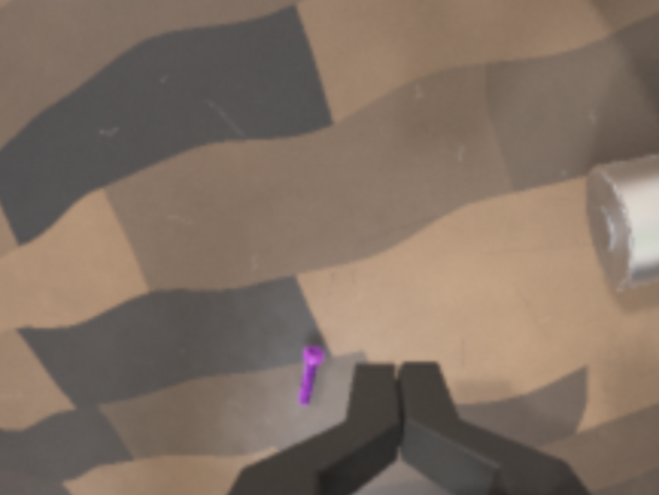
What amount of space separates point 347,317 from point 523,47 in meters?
0.09

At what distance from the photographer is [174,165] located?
0.474 feet

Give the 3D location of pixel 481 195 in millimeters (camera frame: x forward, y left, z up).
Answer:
(142, -42, 14)

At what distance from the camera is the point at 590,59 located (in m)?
0.12

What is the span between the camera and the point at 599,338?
159 millimetres

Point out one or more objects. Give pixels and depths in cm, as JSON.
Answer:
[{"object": "bolt", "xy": [311, 372], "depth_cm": 16.6}]

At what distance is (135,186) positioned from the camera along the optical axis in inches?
5.83

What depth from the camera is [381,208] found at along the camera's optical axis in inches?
5.74

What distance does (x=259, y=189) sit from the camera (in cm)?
14.6

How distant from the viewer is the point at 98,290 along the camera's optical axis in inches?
6.49

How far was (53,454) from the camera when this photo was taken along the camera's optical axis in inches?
8.13

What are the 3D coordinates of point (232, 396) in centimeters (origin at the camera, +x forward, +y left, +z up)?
(18.0, 3.4, -5.2)
